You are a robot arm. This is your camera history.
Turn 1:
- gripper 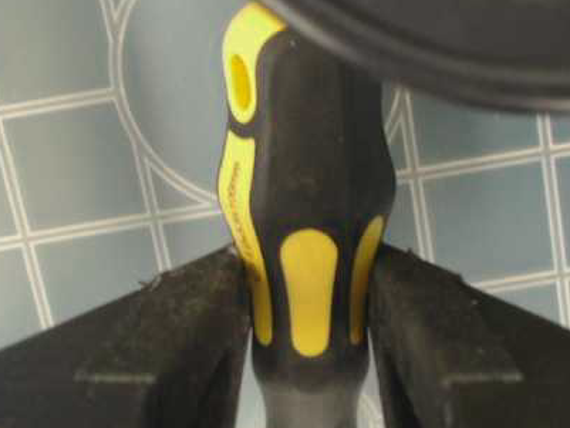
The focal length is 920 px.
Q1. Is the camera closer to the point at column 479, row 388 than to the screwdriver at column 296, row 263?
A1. yes

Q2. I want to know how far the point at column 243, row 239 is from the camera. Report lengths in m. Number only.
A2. 0.135

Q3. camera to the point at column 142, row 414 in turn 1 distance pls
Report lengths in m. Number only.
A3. 0.089

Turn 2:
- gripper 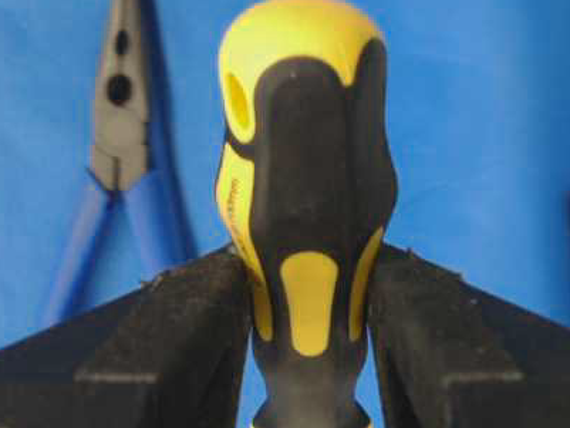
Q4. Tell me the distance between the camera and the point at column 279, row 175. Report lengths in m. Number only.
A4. 0.118

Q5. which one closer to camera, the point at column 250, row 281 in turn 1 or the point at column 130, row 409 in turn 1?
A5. point at column 130, row 409 in turn 1

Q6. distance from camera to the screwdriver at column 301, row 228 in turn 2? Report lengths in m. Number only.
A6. 0.122

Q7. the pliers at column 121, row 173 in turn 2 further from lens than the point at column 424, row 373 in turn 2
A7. yes

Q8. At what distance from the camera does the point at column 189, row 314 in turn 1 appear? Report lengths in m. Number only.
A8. 0.114

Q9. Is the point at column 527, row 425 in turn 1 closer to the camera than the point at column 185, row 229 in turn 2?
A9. yes

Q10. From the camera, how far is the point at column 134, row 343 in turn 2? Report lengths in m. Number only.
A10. 0.102

